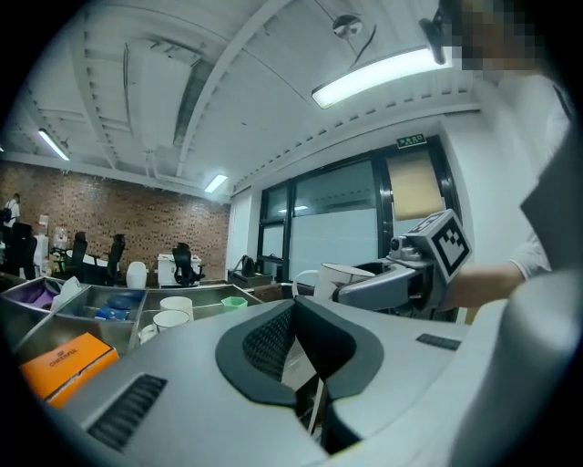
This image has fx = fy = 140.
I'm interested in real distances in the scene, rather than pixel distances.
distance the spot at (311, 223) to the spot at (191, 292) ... 2.07 meters.
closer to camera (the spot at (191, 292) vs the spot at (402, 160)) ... The spot at (191, 292).
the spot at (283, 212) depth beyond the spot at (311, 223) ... 0.52 meters.
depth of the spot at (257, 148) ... 2.17 meters.
